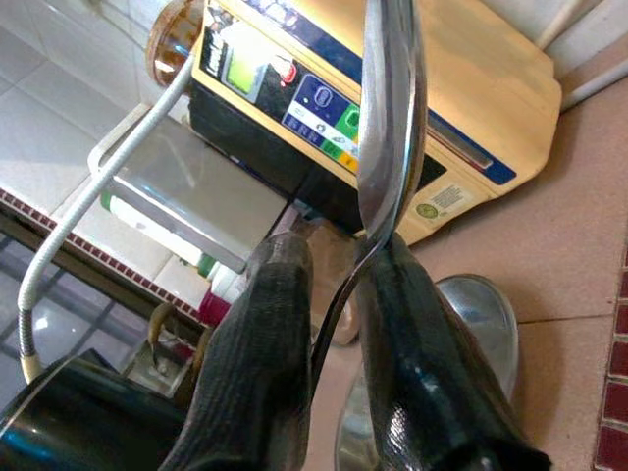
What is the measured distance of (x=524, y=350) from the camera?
0.22m

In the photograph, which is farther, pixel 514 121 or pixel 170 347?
pixel 170 347

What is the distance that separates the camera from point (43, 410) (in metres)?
0.36

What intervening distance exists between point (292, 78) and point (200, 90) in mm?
114

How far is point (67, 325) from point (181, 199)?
638 mm

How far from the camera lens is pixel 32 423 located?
1.160 ft

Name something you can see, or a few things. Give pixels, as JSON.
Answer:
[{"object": "spoon", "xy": [390, 117]}]

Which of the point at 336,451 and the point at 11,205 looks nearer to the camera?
the point at 336,451

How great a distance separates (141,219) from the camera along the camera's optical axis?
509 millimetres

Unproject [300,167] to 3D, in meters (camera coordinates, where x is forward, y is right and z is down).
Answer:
(0.393, -0.012, -0.064)

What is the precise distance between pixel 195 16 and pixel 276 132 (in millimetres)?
168

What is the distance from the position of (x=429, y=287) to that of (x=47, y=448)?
425 millimetres

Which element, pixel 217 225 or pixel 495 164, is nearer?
pixel 495 164

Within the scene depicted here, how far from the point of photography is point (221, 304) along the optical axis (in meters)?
0.66

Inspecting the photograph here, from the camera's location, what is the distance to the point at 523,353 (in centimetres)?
22.0

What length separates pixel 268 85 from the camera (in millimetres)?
320

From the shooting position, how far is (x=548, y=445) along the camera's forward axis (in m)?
0.18

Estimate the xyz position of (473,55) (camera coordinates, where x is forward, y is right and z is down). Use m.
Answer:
(0.280, 0.116, -0.127)
